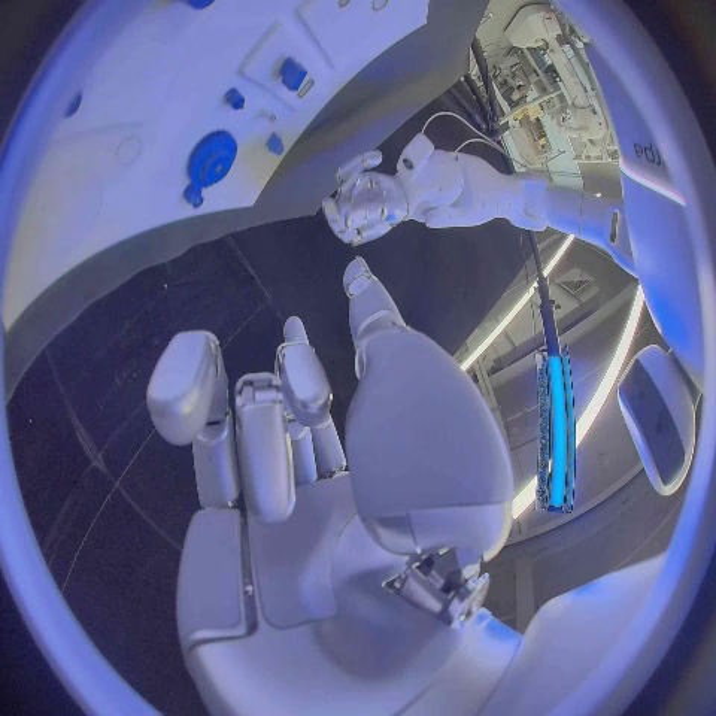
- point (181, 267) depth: 0.59 m
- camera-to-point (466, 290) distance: 1.12 m
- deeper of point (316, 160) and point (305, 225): point (305, 225)
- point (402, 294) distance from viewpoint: 1.04 m
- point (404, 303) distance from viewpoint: 1.06 m
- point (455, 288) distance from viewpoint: 1.10 m
